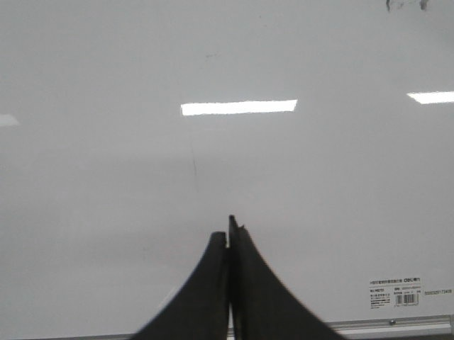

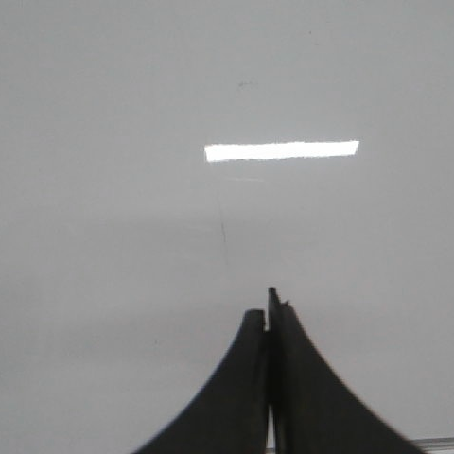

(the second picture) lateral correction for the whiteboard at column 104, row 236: Left
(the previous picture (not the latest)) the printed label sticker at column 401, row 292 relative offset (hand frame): Right: 16 cm / down: 16 cm / forward: 17 cm
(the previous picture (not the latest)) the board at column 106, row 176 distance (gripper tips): 22 cm
